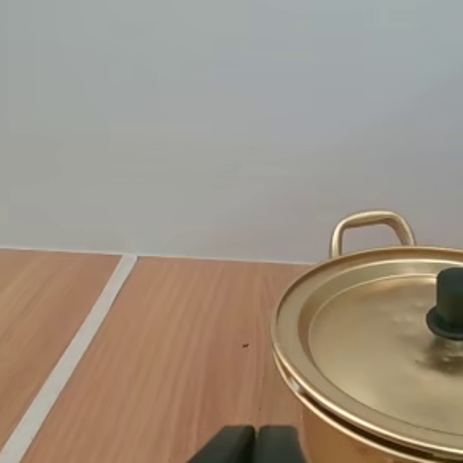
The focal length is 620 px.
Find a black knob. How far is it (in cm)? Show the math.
Pixel: (457, 320)
Opposite edges: (455, 339), (458, 268)
Apparent size = sqrt((458 - 455)**2 + (339 - 268)**2) = 71 px
True size ~ 3.2 cm
Depth = focal length * true size / apparent size = 620 * 3.2 / 71 = 27.9 cm
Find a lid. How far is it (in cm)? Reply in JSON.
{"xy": [389, 344], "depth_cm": 27.6}
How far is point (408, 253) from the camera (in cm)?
35.2
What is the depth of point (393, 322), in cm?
29.0
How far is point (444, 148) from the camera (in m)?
0.449
